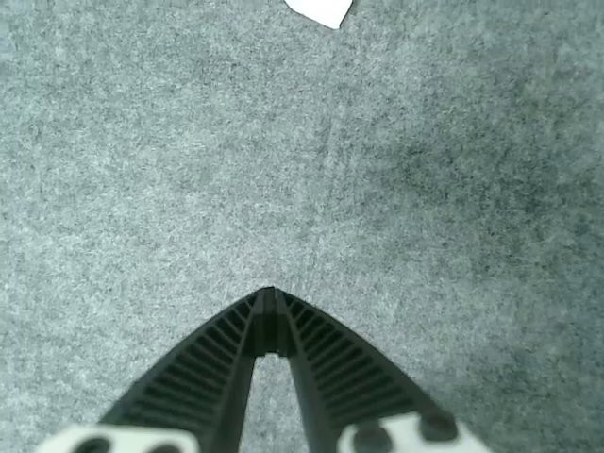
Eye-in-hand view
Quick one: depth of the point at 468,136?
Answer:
199 mm.
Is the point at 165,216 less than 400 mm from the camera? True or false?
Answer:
True
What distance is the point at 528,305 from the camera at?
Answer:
It's 206 mm away.
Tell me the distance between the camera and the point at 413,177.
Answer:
The point at 413,177 sits about 203 mm away.
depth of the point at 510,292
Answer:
The point at 510,292 sits about 206 mm away.
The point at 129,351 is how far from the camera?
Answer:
The point at 129,351 sits about 229 mm away.
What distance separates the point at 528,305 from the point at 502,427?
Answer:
~63 mm
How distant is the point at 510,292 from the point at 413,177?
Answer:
~72 mm
